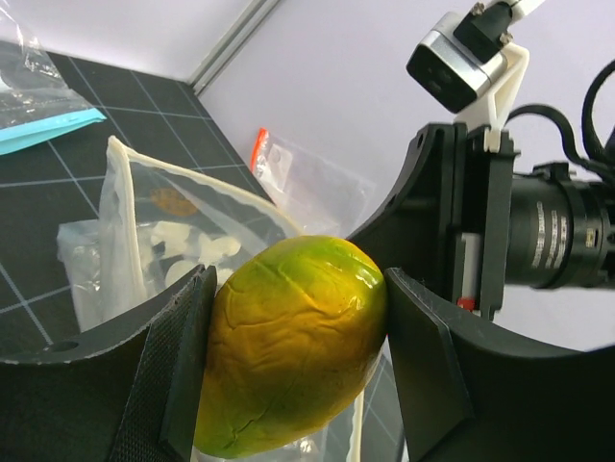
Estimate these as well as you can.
> Along the approach direction, how far is the bag located at (x=41, y=110) past the fingertips in cm? Round it. Leave out the unit.
26
> Camera view: the bag located at (x=41, y=110) left or right of the gripper?
left
> Could you estimate how far the mango located at (x=298, y=332) is from the fingertips of the gripper in cm? Round it. Leave out the unit.
4
